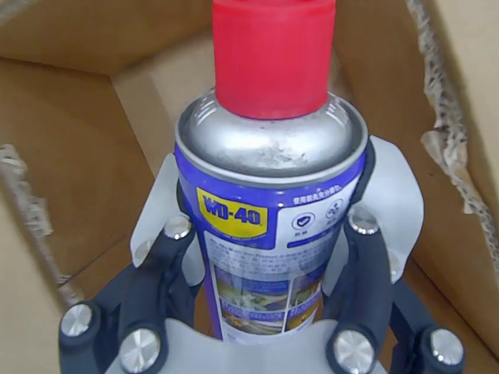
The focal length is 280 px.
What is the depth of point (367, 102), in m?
0.231
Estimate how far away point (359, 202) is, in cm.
9.2
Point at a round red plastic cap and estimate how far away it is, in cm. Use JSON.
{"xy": [273, 38], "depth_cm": 6.8}
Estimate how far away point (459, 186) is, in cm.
13.4
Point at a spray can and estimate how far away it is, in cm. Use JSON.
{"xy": [270, 151], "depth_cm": 7.7}
